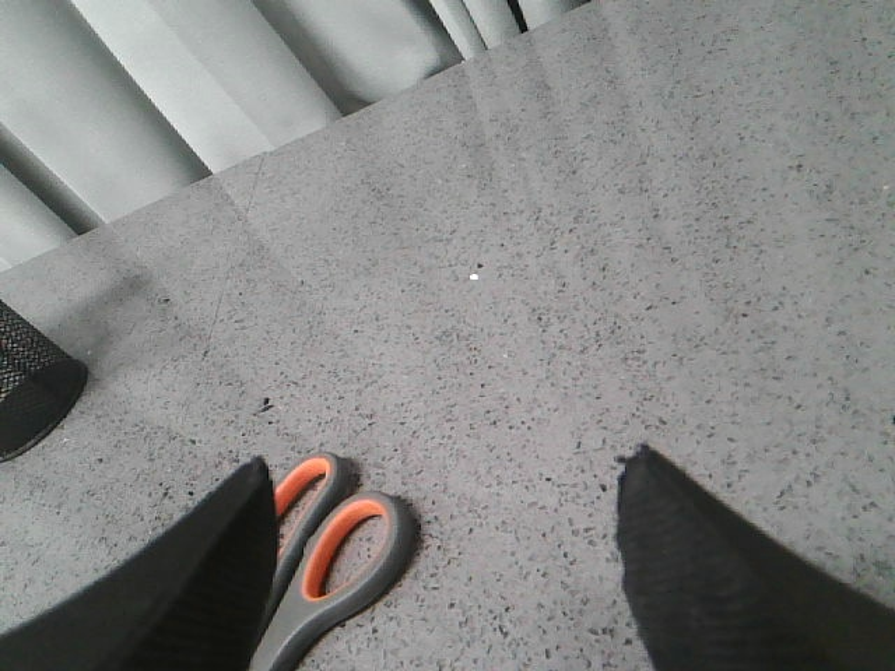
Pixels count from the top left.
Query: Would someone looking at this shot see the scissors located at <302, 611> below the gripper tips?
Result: yes
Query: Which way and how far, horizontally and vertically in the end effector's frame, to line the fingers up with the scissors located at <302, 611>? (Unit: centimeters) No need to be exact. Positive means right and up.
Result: -5, -12
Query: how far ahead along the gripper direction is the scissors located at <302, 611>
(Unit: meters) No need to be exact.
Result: 0.10
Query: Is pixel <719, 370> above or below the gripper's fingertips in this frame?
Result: above
